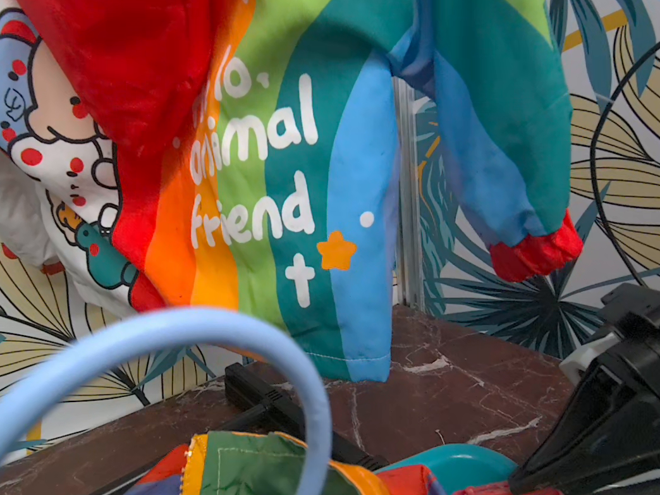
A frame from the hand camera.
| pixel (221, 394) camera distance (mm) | 580 |
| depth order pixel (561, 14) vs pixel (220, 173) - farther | pixel (561, 14) |
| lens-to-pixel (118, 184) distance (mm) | 321 |
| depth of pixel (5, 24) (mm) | 274 |
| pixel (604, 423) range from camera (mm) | 198 |
